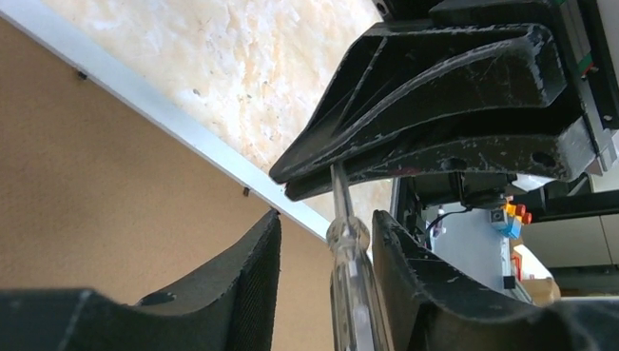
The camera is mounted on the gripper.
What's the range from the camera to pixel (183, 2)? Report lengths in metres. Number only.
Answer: 0.315
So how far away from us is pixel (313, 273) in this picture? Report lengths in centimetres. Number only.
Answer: 35.0
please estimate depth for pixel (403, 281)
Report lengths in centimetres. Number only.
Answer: 8.8
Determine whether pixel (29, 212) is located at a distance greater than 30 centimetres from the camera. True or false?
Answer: False.
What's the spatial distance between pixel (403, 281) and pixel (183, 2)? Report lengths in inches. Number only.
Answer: 11.7
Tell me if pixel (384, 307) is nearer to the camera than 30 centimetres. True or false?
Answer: True.
